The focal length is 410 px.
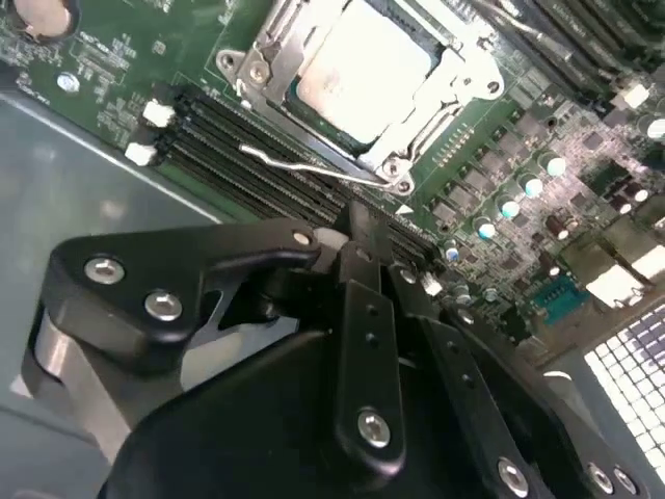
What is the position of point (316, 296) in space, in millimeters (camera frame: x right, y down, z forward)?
(-4, 14, 116)

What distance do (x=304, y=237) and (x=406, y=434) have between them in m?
0.060

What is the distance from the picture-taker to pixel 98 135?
0.536 feet

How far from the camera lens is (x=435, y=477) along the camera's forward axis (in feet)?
0.223

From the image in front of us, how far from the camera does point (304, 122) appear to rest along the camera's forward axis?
15.3cm

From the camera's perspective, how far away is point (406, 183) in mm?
169

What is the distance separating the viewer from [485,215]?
0.179m

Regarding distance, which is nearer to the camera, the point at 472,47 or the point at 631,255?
the point at 472,47

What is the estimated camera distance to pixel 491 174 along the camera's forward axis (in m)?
0.168

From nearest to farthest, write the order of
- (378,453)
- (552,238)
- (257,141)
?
(378,453) < (257,141) < (552,238)

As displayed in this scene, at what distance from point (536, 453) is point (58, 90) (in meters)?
0.193

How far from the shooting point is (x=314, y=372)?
0.261 feet

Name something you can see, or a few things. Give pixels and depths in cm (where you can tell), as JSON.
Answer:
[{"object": "thin silver wire lever", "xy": [300, 163]}, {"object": "metal-framed socket", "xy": [253, 74], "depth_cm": 14.4}, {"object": "green motherboard", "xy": [105, 63], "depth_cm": 14.9}]

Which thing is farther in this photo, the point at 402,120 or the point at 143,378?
the point at 402,120

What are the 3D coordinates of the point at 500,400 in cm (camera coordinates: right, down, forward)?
(4.2, 3.8, 10.1)

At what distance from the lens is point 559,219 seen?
0.179m

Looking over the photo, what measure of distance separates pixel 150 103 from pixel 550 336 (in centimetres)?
22.0

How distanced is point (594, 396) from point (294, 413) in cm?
18.5
